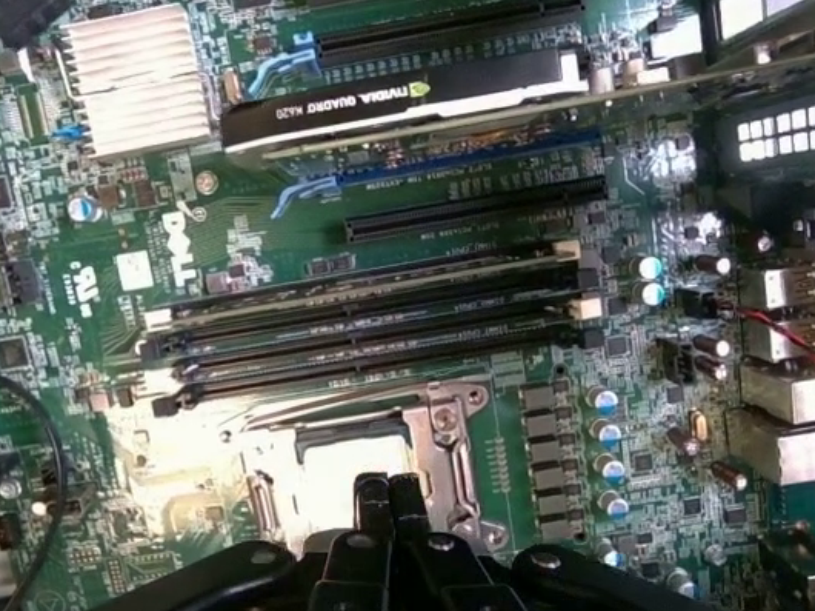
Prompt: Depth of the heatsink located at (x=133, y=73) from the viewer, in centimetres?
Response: Its depth is about 20.3 cm.

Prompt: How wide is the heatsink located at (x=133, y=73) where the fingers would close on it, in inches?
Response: Just about 1.7 in.

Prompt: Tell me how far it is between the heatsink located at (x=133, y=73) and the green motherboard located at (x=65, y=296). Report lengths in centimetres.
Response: My estimate is 8.4 cm.

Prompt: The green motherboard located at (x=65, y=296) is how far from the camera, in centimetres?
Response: 22.4 cm or so.

